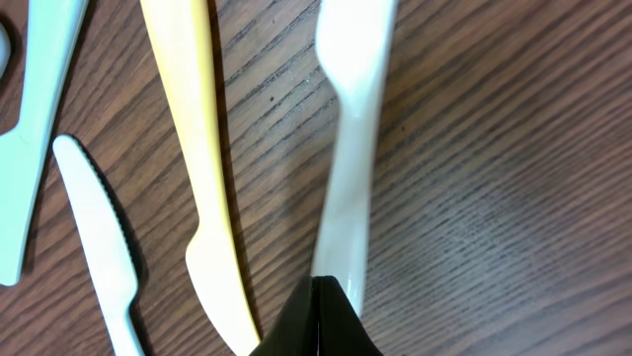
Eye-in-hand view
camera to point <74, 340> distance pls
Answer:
16.8 cm.
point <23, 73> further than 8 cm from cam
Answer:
Yes.
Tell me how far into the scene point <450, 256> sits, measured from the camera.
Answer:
12.2 cm.
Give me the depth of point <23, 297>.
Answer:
16.3 cm.
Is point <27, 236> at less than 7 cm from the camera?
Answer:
No.
